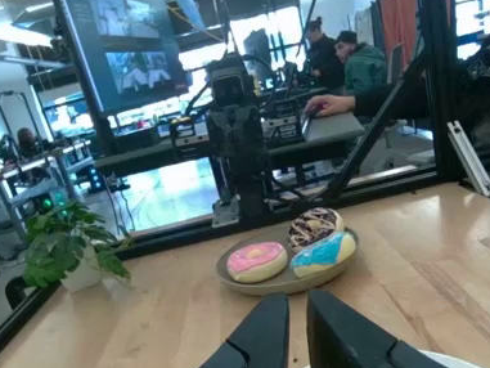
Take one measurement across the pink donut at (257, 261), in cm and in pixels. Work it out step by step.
Real span ≈ 7.6 cm
Endpoints: (228, 269), (286, 255)
Span in pixels = √((286 - 228)² + (269 - 255)²) = 60 px
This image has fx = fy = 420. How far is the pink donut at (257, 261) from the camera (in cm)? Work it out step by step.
Distance = focal length · real span / span in pixels = 420 · 7.6 / 60 = 53.2 cm
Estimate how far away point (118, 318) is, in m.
0.553
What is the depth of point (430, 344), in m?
0.360
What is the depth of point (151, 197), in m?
3.074
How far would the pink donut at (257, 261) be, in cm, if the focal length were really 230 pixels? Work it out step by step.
Distance = focal length · real span / span in pixels = 230 · 7.6 / 60 = 29.1 cm
